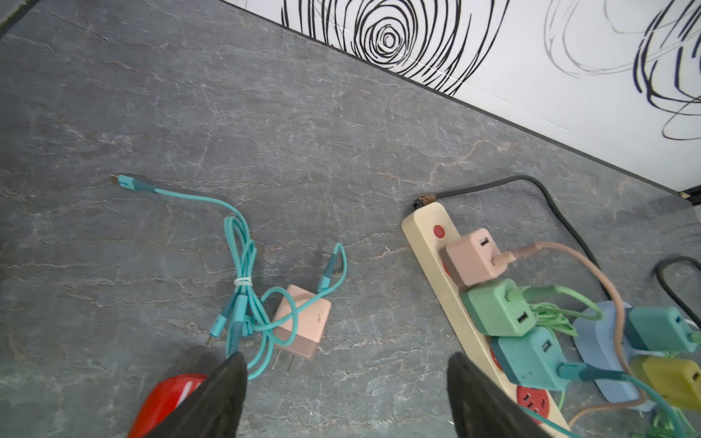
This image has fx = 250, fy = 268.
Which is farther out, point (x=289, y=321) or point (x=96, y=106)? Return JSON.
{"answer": "point (x=96, y=106)"}
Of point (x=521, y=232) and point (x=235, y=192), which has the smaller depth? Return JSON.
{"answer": "point (x=235, y=192)"}
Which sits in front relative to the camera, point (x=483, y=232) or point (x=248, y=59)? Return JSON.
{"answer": "point (x=483, y=232)"}
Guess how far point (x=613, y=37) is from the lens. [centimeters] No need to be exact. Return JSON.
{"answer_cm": 34}
